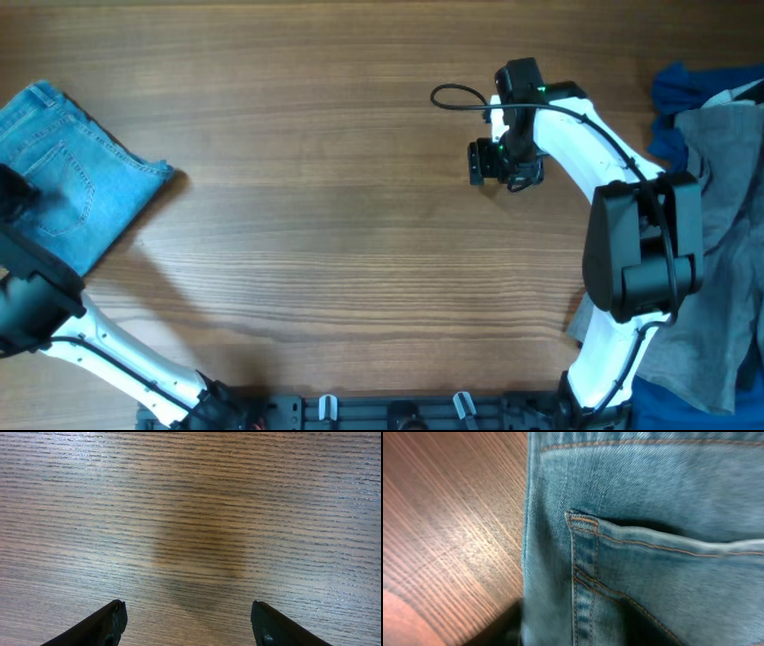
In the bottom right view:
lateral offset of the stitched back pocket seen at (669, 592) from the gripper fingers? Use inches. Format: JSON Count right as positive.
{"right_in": 2.4}
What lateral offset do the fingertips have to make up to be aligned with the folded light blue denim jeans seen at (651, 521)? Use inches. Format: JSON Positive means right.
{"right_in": 1.9}
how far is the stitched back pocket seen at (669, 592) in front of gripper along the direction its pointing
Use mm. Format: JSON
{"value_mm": 23}
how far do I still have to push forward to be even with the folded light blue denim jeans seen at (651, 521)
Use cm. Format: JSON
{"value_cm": 3.8}
